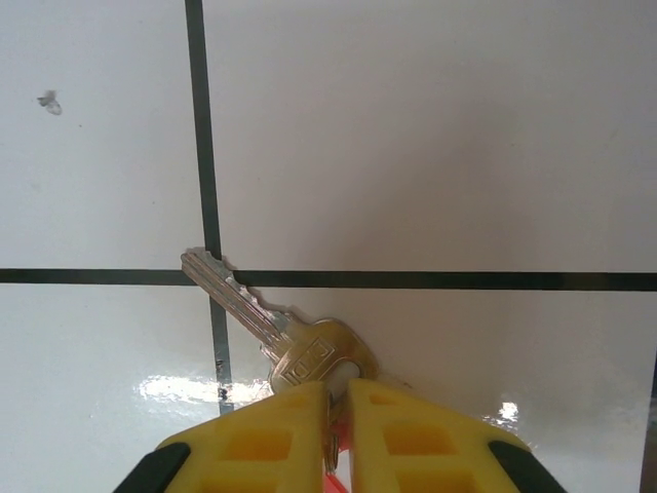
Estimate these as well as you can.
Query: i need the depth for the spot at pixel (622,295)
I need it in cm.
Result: 8
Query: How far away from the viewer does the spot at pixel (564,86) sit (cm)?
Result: 8
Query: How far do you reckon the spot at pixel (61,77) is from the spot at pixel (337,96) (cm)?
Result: 7
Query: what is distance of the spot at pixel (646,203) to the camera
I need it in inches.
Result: 3
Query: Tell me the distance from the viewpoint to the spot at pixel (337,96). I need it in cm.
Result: 9
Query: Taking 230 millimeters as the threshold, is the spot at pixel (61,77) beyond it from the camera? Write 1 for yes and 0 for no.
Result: 0
